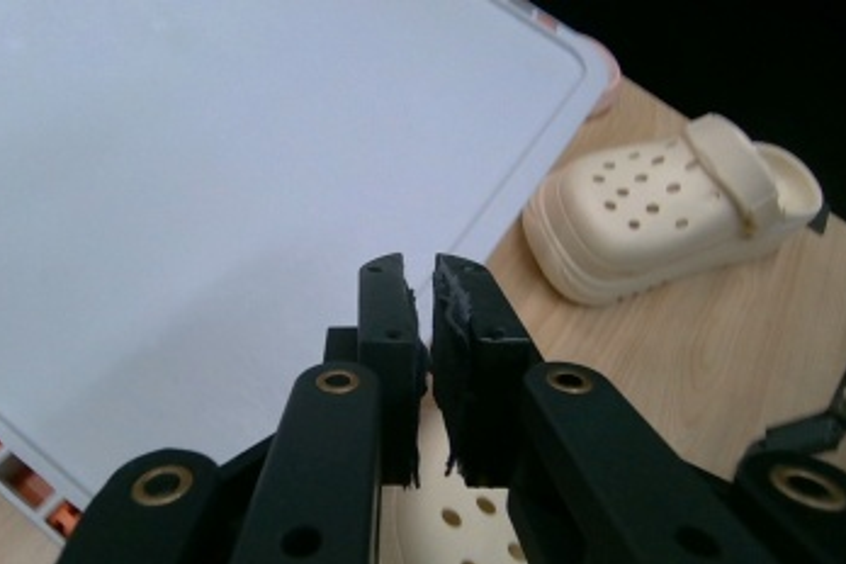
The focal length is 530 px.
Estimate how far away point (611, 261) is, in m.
0.332
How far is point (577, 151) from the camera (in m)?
0.449
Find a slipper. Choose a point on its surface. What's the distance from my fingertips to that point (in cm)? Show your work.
Where the fingertips would meet: pixel (414, 301), depth: about 11.2 cm
Slipper: pixel (664, 210), depth: about 33.9 cm
Ahead = object depth - fingertip depth = 33.9 - 11.2 = 22.7 cm
Right of the fingertips: about 18.2 cm
Down from the fingertips: about -5.5 cm
Total distance = sqrt(ahead^2 + right^2 + down^2) = sqrt(22.7^2 + 18.2^2 + (-5.5)^2) = 29.6 cm
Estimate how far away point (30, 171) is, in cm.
13.7
